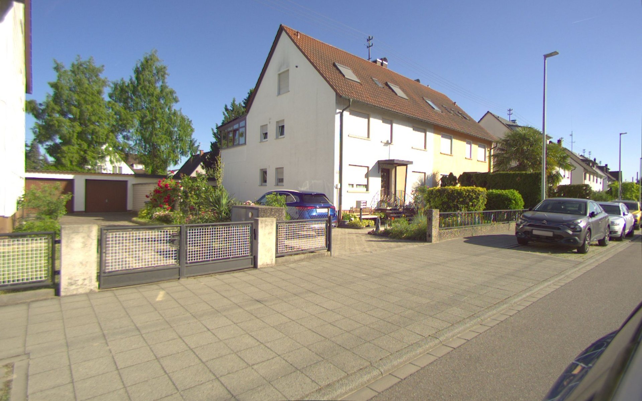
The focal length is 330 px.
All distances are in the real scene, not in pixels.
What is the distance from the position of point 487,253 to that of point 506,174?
12163 millimetres

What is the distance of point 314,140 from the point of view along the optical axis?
56.0 ft

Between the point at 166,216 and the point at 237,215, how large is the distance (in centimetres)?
781

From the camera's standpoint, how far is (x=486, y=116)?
38.4 meters

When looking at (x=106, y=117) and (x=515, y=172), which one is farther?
(x=106, y=117)

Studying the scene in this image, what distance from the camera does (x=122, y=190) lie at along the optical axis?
2302cm

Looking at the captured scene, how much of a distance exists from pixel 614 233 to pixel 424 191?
9.56 m

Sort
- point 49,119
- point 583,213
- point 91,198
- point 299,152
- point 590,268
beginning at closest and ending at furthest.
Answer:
point 590,268 < point 583,213 < point 299,152 < point 91,198 < point 49,119

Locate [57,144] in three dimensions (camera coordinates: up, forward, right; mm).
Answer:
(5796, 38604, -30173)

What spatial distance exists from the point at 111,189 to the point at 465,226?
2212 centimetres

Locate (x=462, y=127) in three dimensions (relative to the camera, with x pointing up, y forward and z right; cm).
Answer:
(457, 2290, 1008)

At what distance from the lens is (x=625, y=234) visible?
494 inches

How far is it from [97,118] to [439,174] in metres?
33.0

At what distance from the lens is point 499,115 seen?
3716 centimetres

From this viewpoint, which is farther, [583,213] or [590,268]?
[583,213]

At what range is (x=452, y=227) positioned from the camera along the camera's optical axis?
12809mm

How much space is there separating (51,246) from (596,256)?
38.4 ft

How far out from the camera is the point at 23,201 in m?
10.7

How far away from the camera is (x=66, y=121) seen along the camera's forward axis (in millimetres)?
32064

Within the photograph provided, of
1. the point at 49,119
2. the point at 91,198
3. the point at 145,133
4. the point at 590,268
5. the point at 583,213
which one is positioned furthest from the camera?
the point at 145,133

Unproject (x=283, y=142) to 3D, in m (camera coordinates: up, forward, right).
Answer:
(3.02, 19.23, -1.95)

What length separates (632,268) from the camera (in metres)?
7.35

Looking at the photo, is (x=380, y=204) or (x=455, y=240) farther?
(x=380, y=204)
